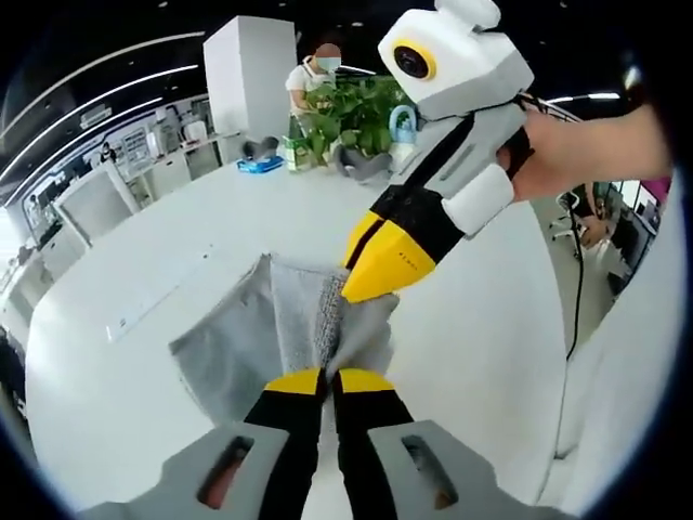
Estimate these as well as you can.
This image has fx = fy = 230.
does pixel column 207, row 154 sit further than 2 metres away from the lens
=> yes
Depth of the white table near column 141, row 270 from the viewer? Reply in plain English.
=> The depth is 0.34 metres.
i need the depth for pixel column 232, row 139
Reply in plain English.
=> It's roughly 2.80 metres from the lens.
Report the depth value at pixel column 410, row 311. Reply in plain English.
=> The depth is 0.26 metres.
